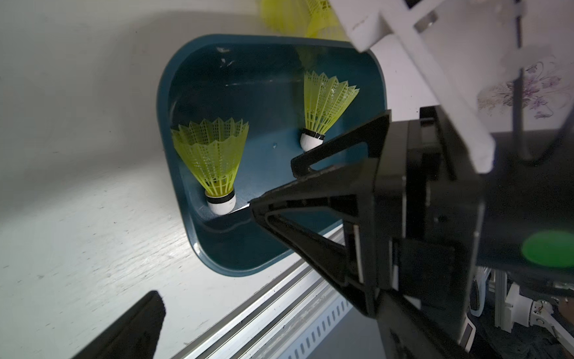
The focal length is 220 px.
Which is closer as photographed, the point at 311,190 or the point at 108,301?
the point at 311,190

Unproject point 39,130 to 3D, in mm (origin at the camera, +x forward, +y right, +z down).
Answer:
(135, -165, -31)

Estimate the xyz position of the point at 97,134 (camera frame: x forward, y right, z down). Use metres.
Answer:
(0.153, -0.141, -0.032)

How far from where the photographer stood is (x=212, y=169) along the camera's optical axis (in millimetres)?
169

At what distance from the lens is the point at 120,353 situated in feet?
0.224

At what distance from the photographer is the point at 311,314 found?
12.37 inches

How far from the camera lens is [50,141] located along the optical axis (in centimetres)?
13.8

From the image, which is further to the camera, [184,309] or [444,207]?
[184,309]

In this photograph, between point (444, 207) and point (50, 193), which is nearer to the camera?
point (444, 207)

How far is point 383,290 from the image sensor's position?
95 mm

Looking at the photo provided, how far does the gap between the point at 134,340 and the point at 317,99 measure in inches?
8.97

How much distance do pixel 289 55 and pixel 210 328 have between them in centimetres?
26.1

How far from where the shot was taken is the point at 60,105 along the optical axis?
140mm

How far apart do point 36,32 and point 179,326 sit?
0.240 m

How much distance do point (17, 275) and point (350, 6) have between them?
9.50 inches

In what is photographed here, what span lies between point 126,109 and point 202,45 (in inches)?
3.29

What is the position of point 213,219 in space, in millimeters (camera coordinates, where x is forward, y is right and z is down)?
(211, -73, 36)

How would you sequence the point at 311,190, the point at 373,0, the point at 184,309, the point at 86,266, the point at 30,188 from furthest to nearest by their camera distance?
1. the point at 184,309
2. the point at 86,266
3. the point at 30,188
4. the point at 311,190
5. the point at 373,0

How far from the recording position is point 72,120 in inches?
5.67

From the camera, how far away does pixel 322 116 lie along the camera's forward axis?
243 millimetres

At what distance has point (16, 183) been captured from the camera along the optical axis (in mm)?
131

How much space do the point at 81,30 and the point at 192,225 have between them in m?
0.150

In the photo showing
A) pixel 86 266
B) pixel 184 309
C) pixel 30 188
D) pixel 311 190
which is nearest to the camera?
pixel 311 190
